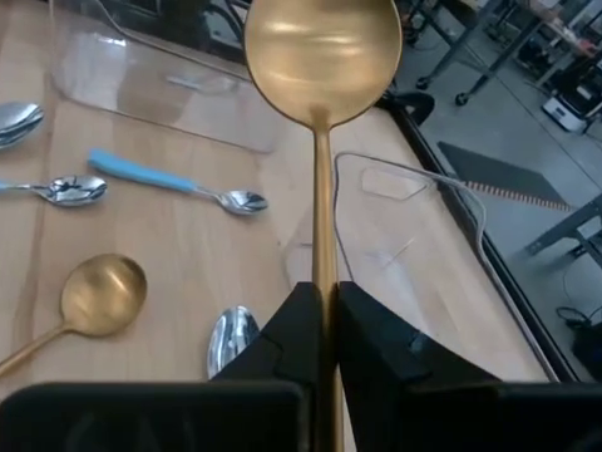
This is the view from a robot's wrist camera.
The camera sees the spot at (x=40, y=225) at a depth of 10.6 in.
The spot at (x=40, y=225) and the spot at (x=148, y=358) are 4.7 in apart.
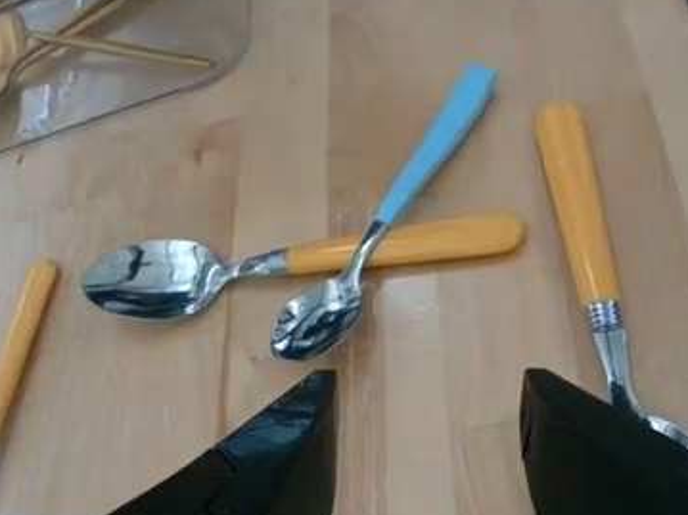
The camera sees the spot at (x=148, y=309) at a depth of 10.8 in.
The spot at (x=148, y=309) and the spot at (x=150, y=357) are 0.9 in apart.
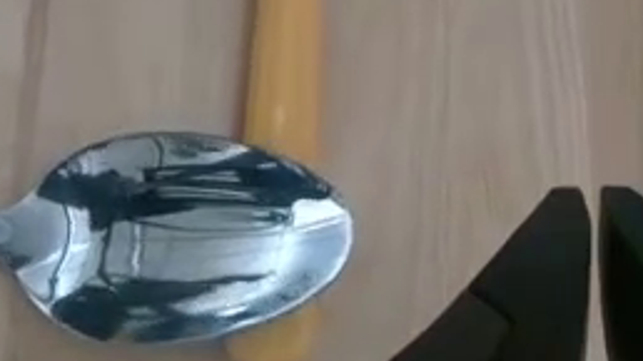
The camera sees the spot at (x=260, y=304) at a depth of 6.6 in.
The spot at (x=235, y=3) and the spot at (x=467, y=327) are 5.6 in apart.
